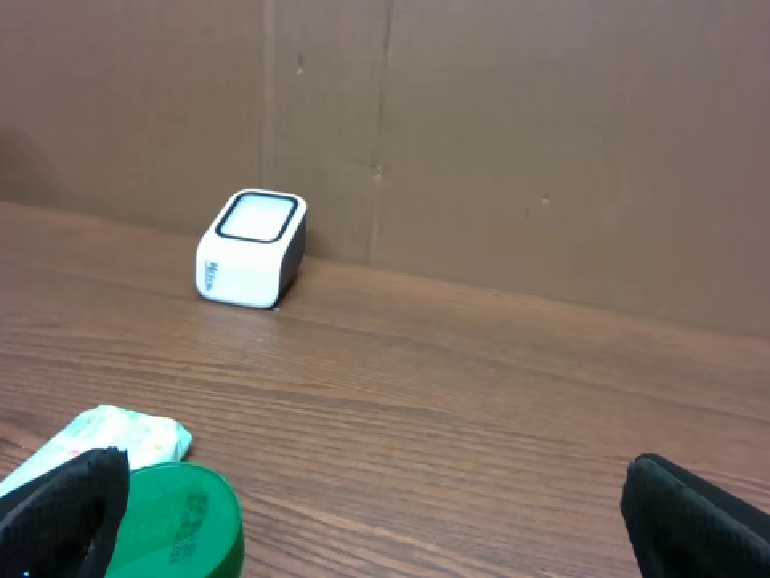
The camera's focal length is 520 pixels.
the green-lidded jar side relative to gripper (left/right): left
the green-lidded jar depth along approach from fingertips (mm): 69
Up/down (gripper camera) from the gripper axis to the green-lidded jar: down
